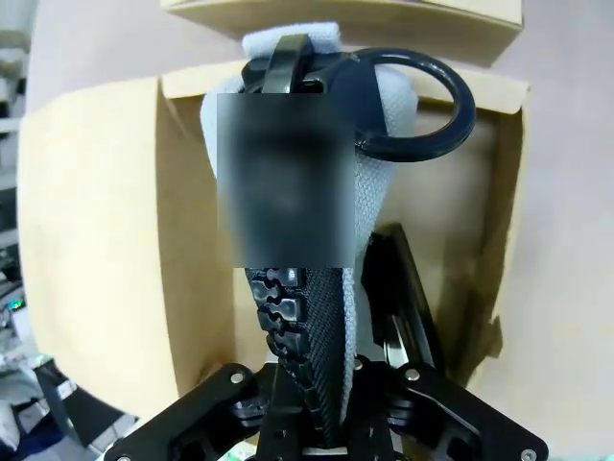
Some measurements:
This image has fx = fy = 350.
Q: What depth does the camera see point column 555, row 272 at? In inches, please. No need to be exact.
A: 8 inches, roughly.
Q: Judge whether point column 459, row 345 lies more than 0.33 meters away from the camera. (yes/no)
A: No
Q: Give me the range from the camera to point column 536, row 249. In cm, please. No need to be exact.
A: Somewhere near 20 centimeters.
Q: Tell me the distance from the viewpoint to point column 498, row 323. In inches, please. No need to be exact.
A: Estimated at 6 inches.
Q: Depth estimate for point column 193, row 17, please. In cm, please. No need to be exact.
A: It's roughly 17 centimeters from the lens.
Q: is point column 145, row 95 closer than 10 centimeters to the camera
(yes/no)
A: No
